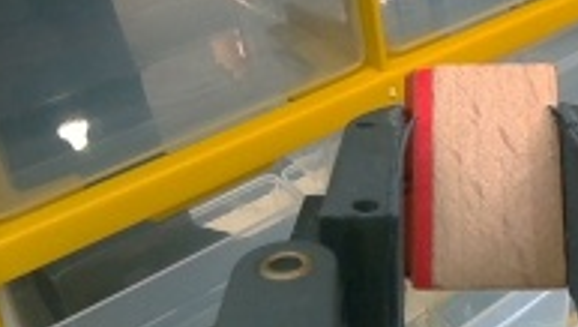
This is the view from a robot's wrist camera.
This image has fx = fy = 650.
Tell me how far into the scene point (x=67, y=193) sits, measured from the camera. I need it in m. 0.180 m
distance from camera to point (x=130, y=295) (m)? 0.179 m
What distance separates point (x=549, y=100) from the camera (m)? 0.083 m
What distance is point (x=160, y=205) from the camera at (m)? 0.185 m
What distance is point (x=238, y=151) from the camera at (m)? 0.189 m
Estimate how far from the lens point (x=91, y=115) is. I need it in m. 0.176 m
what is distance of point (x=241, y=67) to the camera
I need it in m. 0.188 m
